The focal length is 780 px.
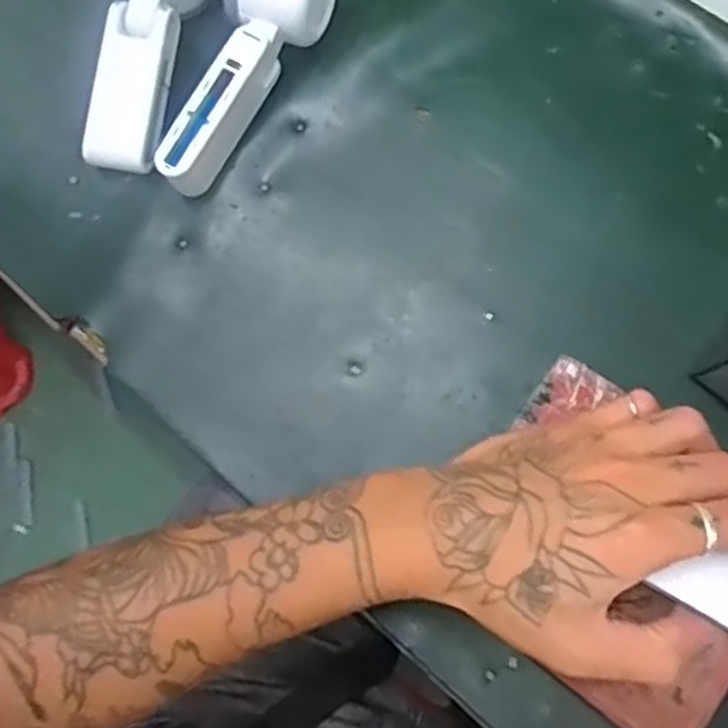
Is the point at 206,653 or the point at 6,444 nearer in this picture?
the point at 206,653

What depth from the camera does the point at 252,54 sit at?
1.442ft

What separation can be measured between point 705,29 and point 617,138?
87mm

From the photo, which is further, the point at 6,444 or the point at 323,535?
the point at 6,444

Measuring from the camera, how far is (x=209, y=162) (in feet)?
1.480

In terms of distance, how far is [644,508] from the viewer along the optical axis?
32.5cm

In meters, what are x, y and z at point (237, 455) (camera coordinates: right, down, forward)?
(-0.069, 0.048, 0.443)

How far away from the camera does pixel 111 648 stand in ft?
1.209

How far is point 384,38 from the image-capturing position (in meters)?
0.477

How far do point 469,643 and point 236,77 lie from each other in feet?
1.105

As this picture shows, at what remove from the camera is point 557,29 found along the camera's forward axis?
467 millimetres

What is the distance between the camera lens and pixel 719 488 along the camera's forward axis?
1.105 feet

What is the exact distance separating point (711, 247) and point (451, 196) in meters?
0.156

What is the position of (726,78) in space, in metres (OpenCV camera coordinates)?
(0.221, -0.174, 0.448)

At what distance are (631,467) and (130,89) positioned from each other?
0.355 m

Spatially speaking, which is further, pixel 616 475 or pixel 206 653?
pixel 206 653

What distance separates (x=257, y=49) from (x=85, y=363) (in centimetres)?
81.7

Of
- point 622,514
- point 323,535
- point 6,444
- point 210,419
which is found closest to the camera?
point 622,514

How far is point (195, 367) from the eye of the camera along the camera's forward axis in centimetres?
44.7

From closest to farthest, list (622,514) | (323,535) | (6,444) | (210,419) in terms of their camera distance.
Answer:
(622,514) → (323,535) → (210,419) → (6,444)

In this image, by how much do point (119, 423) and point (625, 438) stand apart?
3.230ft

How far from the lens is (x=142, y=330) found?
0.454 m

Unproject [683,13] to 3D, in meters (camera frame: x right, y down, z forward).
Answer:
(0.201, -0.220, 0.457)
